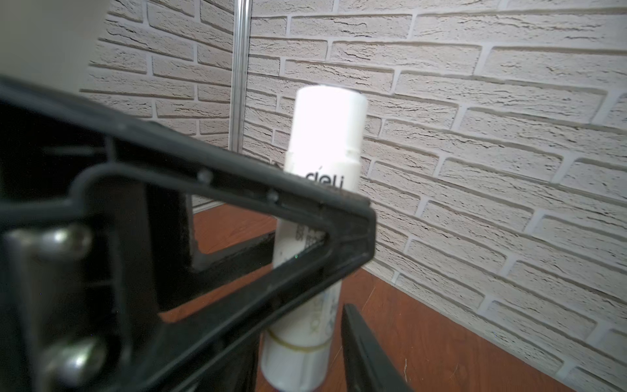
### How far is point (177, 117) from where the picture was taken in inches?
24

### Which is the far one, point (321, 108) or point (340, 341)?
point (340, 341)

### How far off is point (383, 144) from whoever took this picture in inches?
20

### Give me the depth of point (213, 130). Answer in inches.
28

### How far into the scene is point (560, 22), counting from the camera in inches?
13

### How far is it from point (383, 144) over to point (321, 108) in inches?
20

